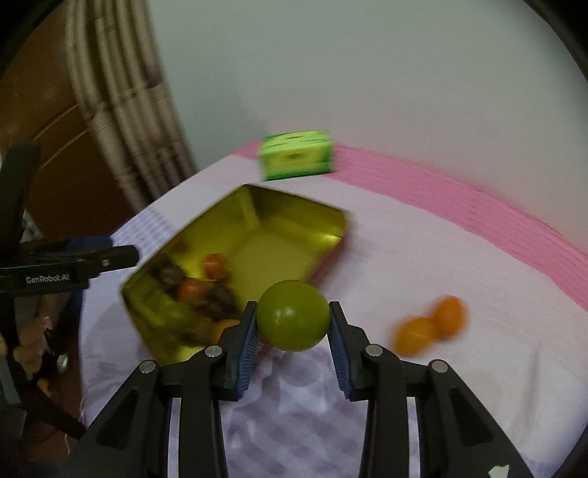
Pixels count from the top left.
**Question:** From the gripper camera's point of view, where exactly is the pink strip? Please answer with x, y, z in centimeters using the axes x right, y up, z backward.
**Answer:** (27.9, 7.9, -29.5)

